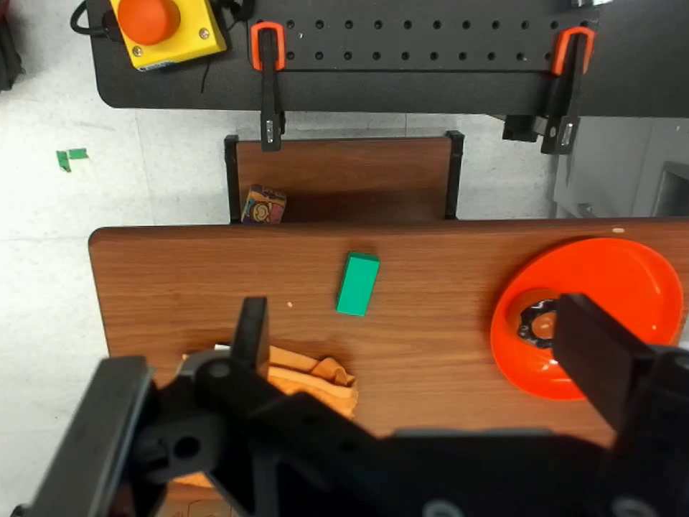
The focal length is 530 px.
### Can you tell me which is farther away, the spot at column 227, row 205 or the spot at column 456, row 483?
The spot at column 227, row 205

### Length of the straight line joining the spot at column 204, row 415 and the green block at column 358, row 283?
About 41.0 centimeters

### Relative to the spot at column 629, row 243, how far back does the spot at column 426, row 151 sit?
About 64.6 centimeters

